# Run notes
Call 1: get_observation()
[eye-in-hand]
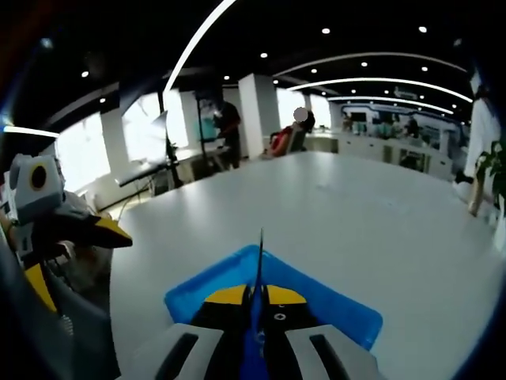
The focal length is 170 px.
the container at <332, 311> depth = 4.6in.
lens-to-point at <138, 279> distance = 8.3in.
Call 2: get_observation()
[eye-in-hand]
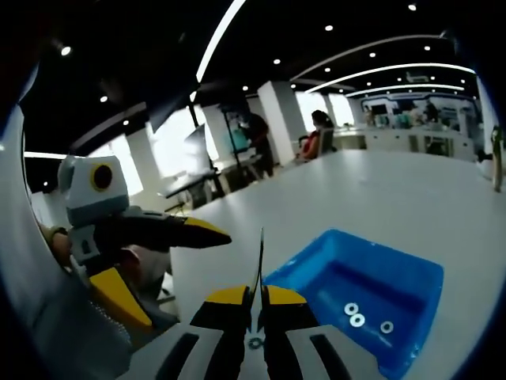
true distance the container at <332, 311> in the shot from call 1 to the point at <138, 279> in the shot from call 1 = 11.1in.
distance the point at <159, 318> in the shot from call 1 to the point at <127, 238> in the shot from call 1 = 4.5in.
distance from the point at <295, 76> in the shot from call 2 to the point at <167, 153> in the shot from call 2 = 145.4in.
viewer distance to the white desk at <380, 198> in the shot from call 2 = 12.9in.
